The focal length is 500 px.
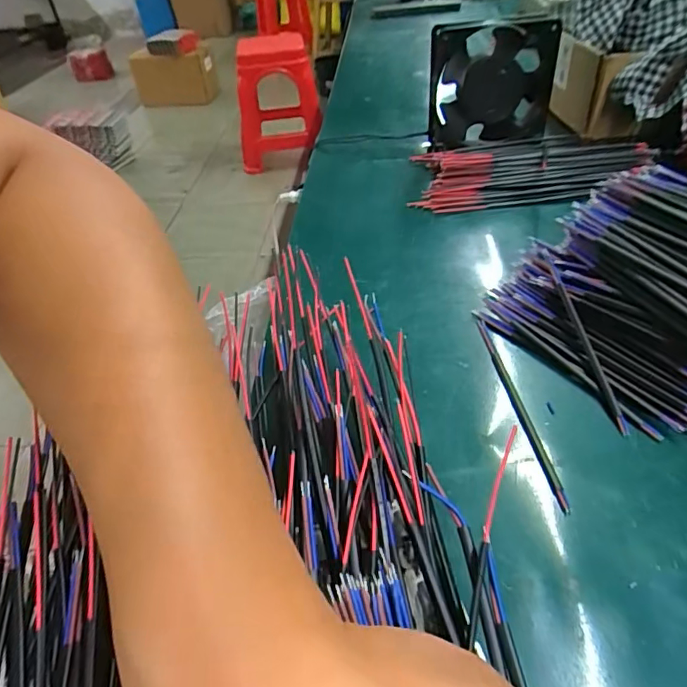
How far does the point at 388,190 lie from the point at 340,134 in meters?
0.143

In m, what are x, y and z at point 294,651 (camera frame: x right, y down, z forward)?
(-0.012, 0.077, 0.126)

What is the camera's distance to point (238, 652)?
0.120m

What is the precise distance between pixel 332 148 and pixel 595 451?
0.449m

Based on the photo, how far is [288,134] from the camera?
2025mm

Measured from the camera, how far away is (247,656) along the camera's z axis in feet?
0.394

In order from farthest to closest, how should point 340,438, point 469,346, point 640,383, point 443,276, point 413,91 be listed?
1. point 413,91
2. point 443,276
3. point 469,346
4. point 640,383
5. point 340,438

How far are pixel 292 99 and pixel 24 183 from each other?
2.033 metres

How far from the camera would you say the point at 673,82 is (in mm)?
491

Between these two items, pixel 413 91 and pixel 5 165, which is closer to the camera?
pixel 5 165

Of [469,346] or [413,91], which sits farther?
[413,91]

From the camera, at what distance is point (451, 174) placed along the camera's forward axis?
0.489 m

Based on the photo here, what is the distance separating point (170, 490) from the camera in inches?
5.44

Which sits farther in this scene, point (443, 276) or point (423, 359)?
point (443, 276)

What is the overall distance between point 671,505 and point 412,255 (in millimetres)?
254

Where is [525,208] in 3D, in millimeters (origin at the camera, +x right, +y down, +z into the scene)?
(165, -122, 456)

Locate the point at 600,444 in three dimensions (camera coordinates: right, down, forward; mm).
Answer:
(143, 56, 279)

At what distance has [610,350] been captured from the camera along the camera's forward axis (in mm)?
316

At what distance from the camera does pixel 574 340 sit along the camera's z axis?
1.064 ft

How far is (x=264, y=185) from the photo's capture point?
1.945 meters

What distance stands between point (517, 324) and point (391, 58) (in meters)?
0.694

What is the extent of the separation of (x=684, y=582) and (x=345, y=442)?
0.161m

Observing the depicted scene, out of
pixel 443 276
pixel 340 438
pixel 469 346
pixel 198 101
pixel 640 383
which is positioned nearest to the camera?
pixel 340 438
